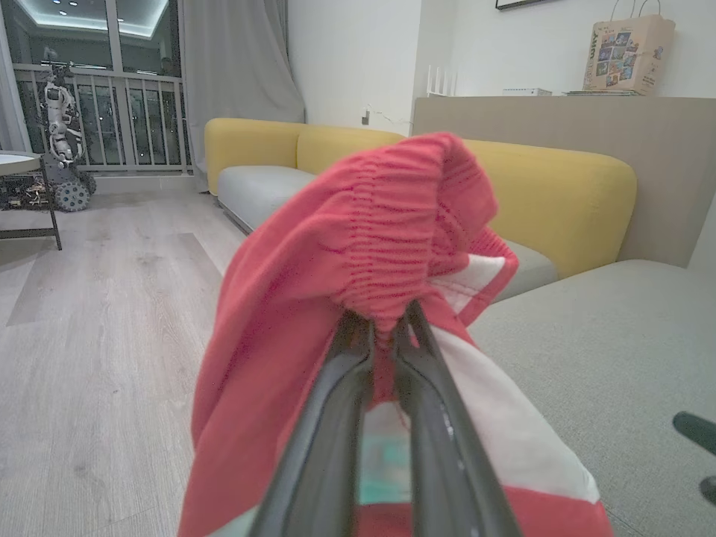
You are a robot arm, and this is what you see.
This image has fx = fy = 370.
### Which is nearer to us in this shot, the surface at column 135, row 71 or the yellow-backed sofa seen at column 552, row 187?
the yellow-backed sofa seen at column 552, row 187

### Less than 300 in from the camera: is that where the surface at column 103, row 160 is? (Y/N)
Y

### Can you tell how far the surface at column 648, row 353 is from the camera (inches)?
22.3 in

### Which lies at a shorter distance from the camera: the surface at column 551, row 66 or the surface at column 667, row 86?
the surface at column 667, row 86

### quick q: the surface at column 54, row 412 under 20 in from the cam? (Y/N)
N

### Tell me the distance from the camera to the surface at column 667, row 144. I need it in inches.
41.9 in

